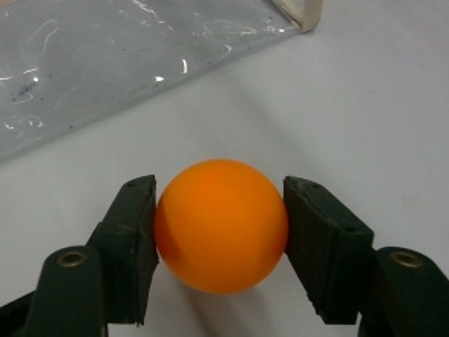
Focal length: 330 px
How wide does the orange ball measure?

3.3 centimeters

How far back from the lens is the orange ball?

7.6 centimeters

